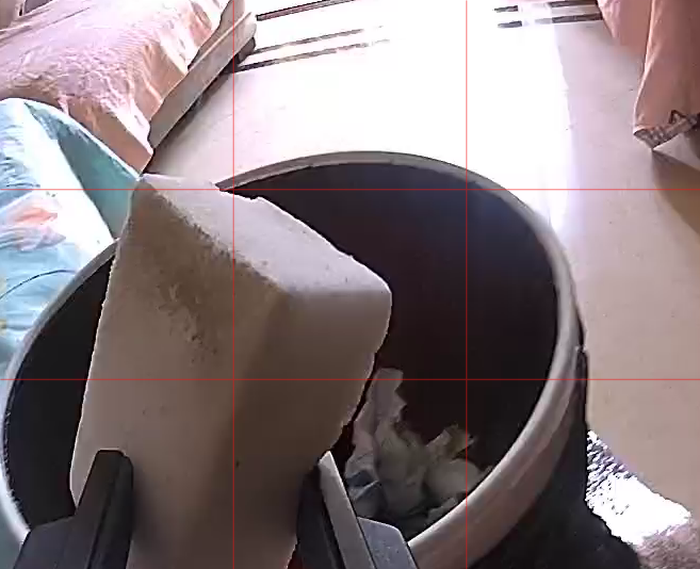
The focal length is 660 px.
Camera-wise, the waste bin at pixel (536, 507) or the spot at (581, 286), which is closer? waste bin at pixel (536, 507)
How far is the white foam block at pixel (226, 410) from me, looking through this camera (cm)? 9.3
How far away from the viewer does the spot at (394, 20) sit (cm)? 191.5
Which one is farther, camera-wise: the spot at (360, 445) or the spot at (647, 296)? spot at (647, 296)
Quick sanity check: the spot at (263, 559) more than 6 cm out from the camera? Yes
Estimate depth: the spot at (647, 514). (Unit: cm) 40.6
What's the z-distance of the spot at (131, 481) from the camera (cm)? 10.7
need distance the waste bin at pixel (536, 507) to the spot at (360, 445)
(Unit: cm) 11.1
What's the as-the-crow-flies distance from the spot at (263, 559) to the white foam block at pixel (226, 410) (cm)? 3.6
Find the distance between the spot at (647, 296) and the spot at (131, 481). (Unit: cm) 86.7
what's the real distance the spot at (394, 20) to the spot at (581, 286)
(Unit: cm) 131.1
